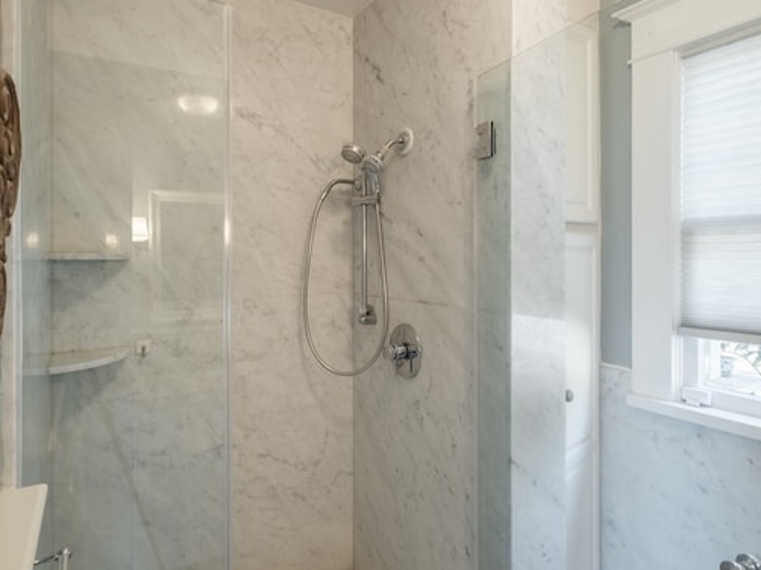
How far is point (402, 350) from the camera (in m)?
1.61
